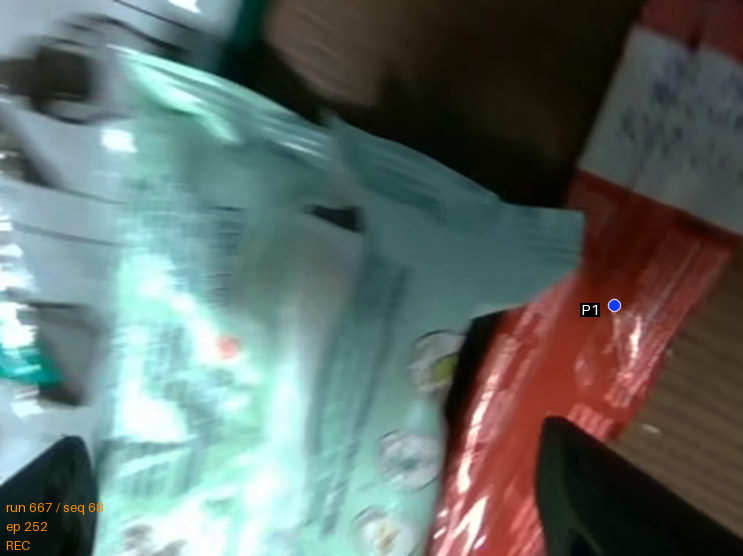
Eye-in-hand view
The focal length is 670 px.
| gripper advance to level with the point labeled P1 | 1.2 inches |
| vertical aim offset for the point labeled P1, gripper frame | Up by 0.5 inches |
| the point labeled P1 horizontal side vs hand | Right |
